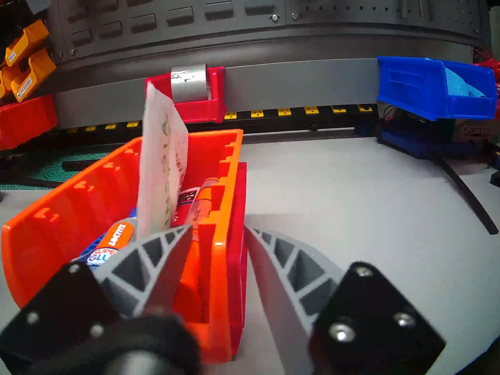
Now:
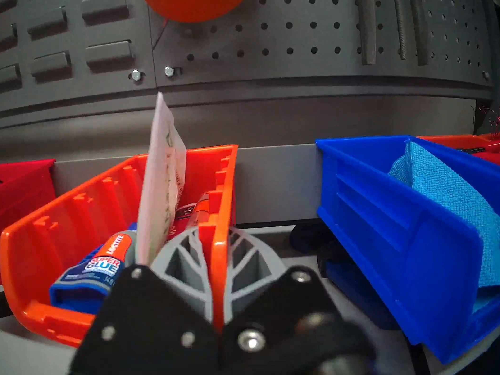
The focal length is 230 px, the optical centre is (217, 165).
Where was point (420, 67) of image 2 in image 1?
[431, 22]
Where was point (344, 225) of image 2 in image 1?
[393, 95]
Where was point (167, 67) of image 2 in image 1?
[293, 14]
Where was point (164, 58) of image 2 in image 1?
[292, 8]
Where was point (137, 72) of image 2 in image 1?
[275, 16]
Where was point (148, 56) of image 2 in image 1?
[282, 6]
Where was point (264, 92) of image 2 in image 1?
[346, 30]
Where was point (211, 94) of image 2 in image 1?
[317, 29]
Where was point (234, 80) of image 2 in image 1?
[330, 22]
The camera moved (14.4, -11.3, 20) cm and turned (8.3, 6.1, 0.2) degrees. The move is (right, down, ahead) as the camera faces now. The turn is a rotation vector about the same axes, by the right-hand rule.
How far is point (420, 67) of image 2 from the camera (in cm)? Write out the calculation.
In image 1: (431, 22)
Lens distortion: too large to triangulate
Depth ≈ 22.2 cm
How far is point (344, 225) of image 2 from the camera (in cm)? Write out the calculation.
In image 1: (393, 95)
Lens distortion: too large to triangulate
Depth ≈ 18.3 cm
